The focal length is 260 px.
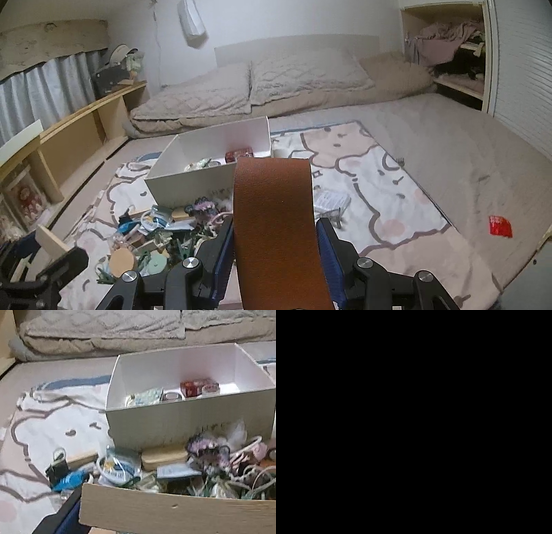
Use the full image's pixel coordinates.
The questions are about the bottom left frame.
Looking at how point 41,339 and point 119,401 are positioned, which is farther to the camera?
point 41,339

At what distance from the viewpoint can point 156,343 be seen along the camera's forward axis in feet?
3.29

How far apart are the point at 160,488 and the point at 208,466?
8.0 cm

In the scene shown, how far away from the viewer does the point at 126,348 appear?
1.01 m

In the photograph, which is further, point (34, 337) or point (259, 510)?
point (34, 337)

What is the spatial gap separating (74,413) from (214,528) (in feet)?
1.98

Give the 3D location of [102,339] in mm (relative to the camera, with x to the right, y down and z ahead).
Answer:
(-157, -332, 1017)

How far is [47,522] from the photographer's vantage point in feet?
0.29

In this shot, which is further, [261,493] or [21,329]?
[21,329]

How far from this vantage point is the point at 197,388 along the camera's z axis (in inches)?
24.17

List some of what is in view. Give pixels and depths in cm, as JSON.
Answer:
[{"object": "wood slat", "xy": [198, 515], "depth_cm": 8.9}, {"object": "open white box", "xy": [190, 416], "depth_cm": 42.5}]

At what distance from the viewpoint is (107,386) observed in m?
0.73

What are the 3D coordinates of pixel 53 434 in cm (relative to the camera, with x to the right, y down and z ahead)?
(-19.8, 2.9, 57.9)

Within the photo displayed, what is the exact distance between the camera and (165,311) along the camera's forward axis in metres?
1.02

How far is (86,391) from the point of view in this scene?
709 millimetres

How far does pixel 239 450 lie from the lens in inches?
16.31

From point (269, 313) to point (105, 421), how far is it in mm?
878

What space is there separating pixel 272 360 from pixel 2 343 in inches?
46.57
